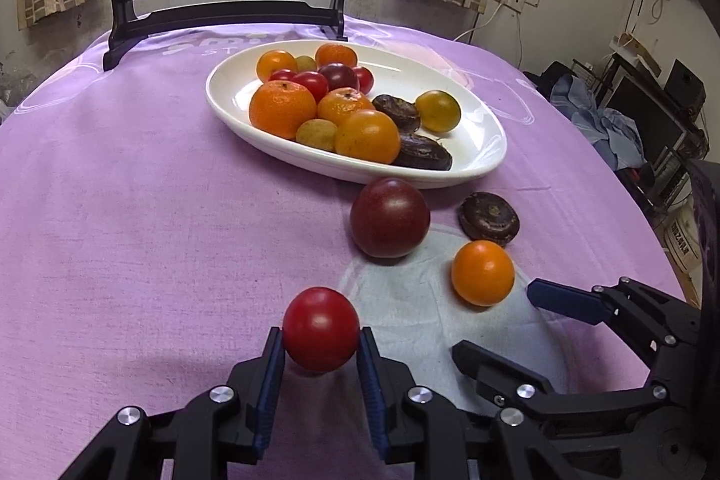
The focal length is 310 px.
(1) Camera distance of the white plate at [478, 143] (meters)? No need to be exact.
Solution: Close to 0.23 m.
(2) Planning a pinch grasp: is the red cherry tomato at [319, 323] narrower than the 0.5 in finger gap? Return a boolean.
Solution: false
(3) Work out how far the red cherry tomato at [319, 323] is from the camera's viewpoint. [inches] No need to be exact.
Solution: 4 in from the camera.
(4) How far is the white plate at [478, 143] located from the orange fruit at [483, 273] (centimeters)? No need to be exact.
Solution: ~15 cm
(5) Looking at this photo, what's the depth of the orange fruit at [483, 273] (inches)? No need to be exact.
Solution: I'd say 5 in.
